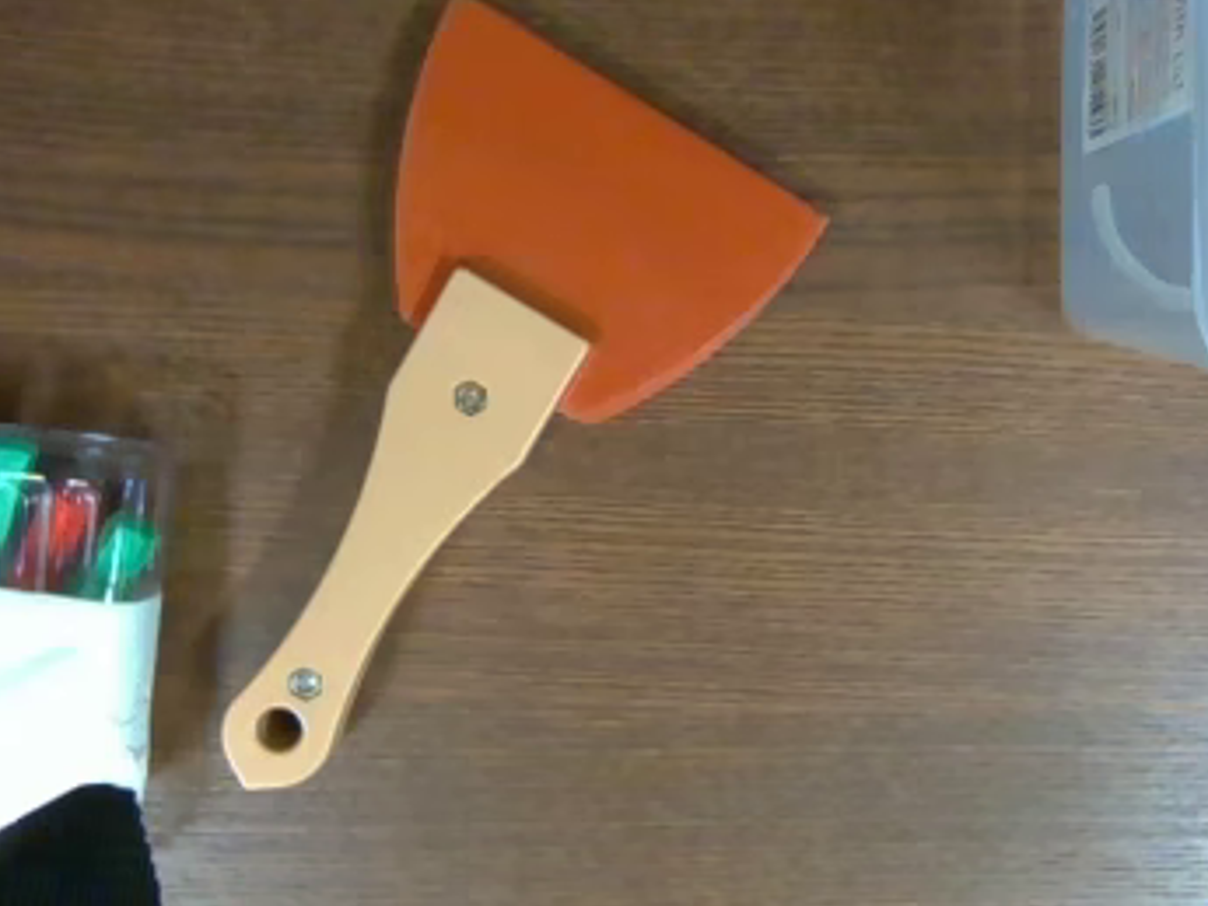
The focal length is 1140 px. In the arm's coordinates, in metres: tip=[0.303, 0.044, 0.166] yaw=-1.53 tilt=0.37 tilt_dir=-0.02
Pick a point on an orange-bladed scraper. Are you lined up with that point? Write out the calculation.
Orange-bladed scraper: pixel (596, 243)
Spot straight below the gripper: (674, 514)
Gap right in the picture ~ -0.018 m
Gap up in the picture ~ 0.063 m
Picture right, in the arm's axes = (cos(yaw), sin(yaw)) = (cos(-1.53), sin(-1.53)) = (0.041, -0.999)
Picture up, in the arm's axes = (-sin(yaw), cos(yaw)) = (0.999, 0.041)
Move = gap right * picture right + gap up * picture up = -0.018 * (0.041, -0.999) + 0.063 * (0.999, 0.041) = (0.062, 0.021) m
Goal = tip + move = (0.303, 0.044) + (0.062, 0.021) = (0.365, 0.065) m
Length of the move = sqrt(0.062**2 + 0.021**2) = 0.065 m
Lined up (within 0.02 m)? 0.065 >= 0.02, so no
